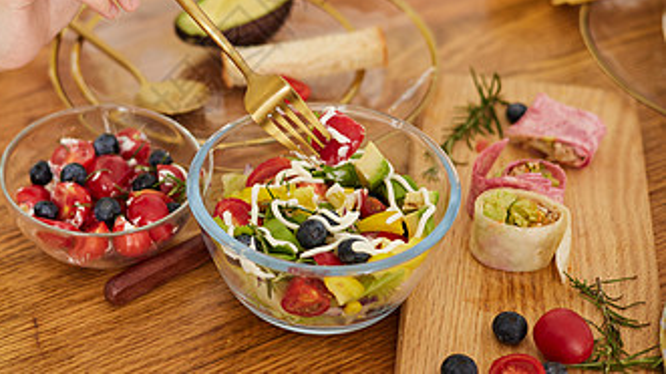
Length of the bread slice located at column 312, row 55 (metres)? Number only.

0.104

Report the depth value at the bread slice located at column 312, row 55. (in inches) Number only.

34.6

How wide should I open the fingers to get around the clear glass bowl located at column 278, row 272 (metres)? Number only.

0.132

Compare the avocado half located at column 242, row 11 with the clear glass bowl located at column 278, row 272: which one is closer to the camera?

clear glass bowl

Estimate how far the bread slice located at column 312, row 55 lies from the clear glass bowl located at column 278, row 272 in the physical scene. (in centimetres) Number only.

22.5

